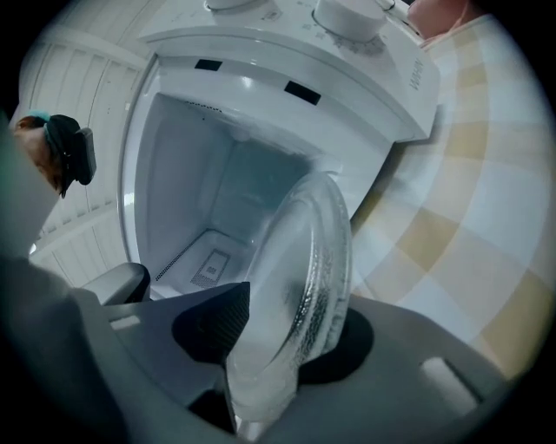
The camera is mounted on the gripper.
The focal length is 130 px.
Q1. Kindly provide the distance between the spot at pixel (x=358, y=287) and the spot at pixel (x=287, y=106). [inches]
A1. 5.5

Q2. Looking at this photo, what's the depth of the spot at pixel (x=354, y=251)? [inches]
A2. 4.1

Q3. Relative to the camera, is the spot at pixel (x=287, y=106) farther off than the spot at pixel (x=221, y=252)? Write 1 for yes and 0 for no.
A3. 0

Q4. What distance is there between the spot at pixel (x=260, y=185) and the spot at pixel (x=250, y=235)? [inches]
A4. 6.2

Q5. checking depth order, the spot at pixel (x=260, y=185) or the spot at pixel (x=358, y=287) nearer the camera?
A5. spot at pixel (x=358, y=287)

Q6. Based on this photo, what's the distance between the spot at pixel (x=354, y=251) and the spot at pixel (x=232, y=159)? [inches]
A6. 13.1

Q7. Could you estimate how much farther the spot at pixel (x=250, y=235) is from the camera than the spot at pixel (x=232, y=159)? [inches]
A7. 3.6

